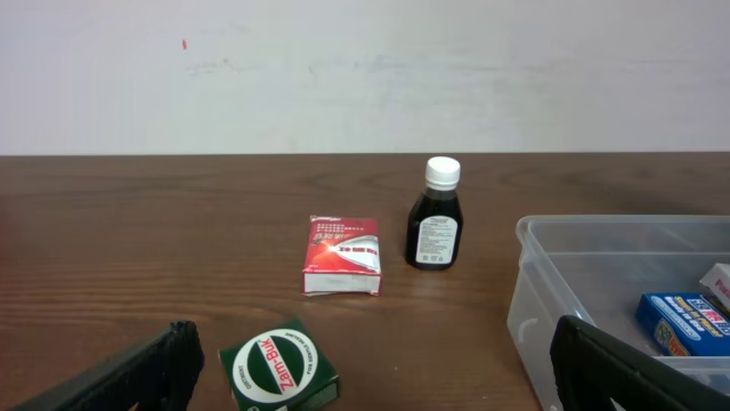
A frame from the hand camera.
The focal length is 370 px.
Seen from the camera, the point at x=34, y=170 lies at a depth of 20.7 inches.
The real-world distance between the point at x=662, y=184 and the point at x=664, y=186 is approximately 0.3 inches.
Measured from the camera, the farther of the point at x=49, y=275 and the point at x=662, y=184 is the point at x=662, y=184.
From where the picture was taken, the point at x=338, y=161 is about 23.1 inches away.
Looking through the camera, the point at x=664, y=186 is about 21.8 inches away.
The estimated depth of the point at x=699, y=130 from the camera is 25.5 inches.
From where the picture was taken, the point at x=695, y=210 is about 19.5 inches away.
